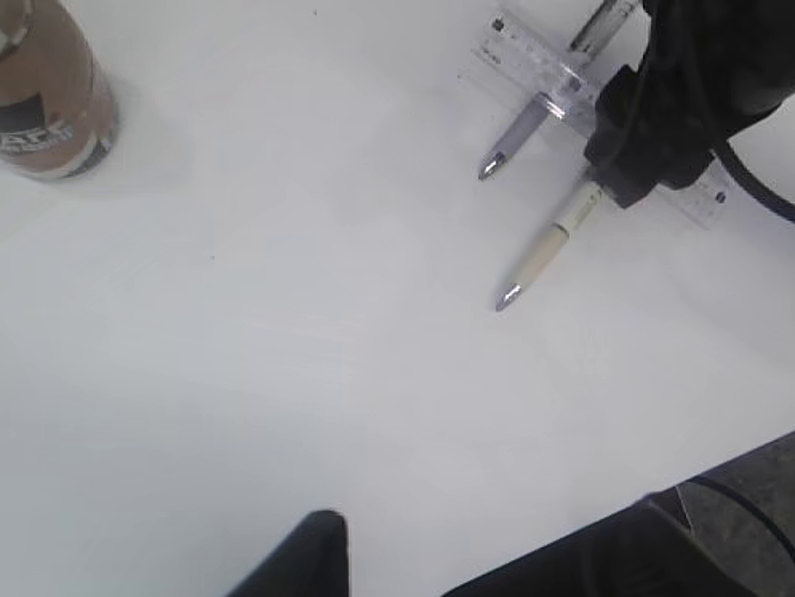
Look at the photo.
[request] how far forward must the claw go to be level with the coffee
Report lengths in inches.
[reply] About 8 in.
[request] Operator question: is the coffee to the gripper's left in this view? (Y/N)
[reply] Y.
